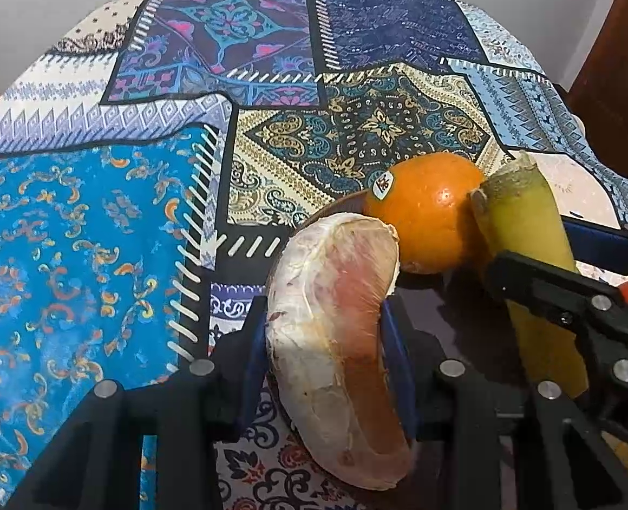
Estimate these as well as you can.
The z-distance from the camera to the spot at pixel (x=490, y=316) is 162 mm.
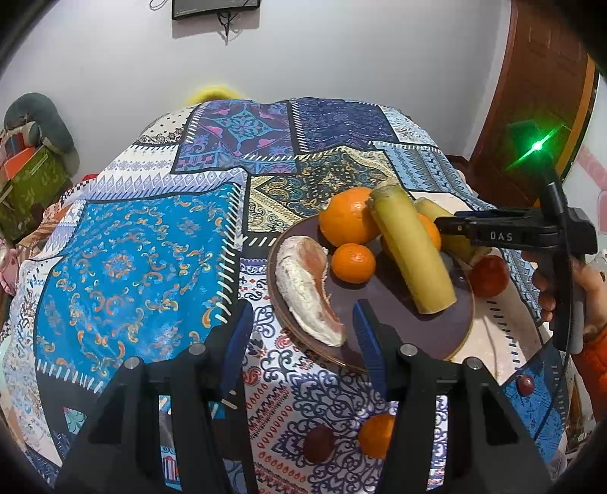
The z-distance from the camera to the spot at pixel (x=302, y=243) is 195 mm.
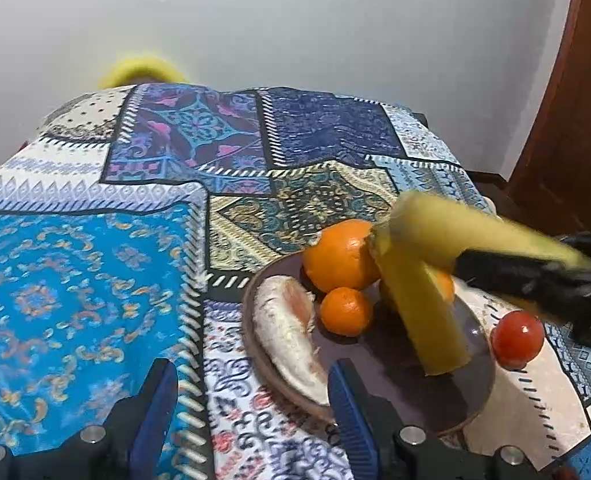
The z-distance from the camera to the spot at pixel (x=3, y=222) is 263 mm.
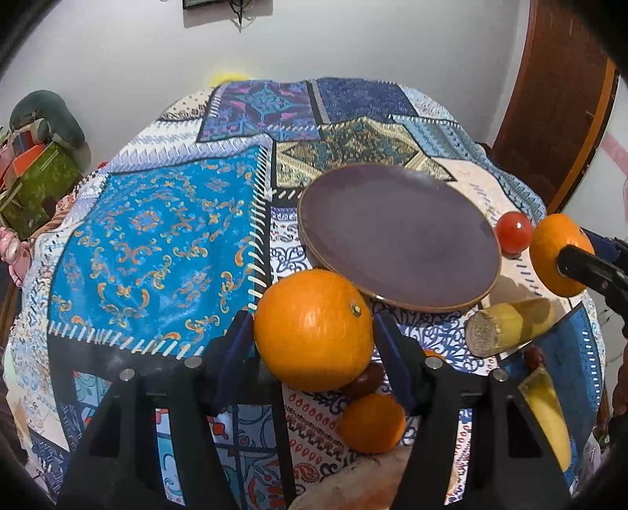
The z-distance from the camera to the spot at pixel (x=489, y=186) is 273 mm.
